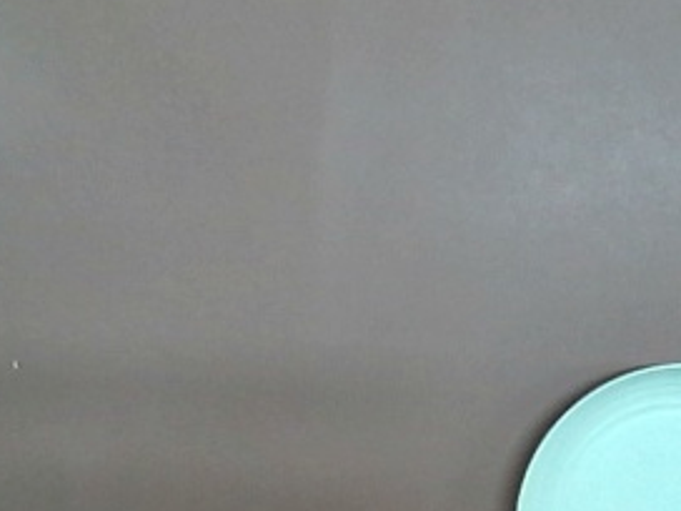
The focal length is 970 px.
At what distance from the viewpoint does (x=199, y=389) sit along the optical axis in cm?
67.8

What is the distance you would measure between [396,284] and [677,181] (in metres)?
0.200

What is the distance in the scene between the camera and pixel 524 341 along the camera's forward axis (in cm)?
64.9

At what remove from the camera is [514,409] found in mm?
650

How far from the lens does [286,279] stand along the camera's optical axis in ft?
2.194

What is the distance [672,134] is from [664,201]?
45 mm

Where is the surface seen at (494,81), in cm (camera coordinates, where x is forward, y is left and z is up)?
(64.8, -10.3, 11.4)

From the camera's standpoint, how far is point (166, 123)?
0.677m

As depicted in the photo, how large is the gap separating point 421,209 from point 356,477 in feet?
0.622

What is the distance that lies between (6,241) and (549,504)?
412mm

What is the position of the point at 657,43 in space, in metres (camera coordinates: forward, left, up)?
(0.634, -0.208, 0.139)

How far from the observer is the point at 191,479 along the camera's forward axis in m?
0.680

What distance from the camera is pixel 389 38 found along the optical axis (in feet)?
2.155

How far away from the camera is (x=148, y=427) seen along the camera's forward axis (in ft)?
2.241

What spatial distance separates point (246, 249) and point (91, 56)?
0.162m

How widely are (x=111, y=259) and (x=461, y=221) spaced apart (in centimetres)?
24.0

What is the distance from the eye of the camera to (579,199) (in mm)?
643

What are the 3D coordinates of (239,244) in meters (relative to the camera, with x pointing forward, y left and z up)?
(0.672, 0.067, 0.006)
